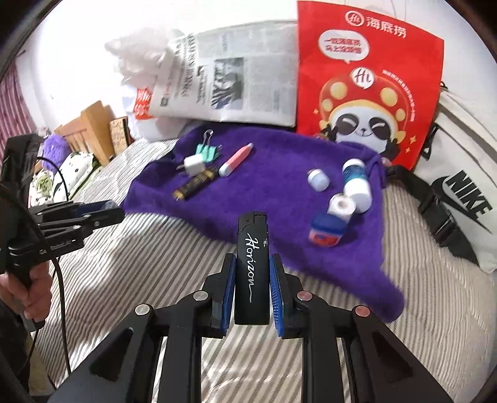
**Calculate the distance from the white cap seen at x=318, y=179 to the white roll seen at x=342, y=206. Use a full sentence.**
A straight line from the white cap to the white roll would be 62 millimeters long.

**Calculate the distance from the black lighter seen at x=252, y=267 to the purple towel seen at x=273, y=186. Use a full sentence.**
A straight line from the black lighter to the purple towel would be 165 millimeters long.

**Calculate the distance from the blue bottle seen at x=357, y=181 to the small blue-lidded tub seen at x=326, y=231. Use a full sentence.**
A straight line from the blue bottle to the small blue-lidded tub would be 86 millimeters long.

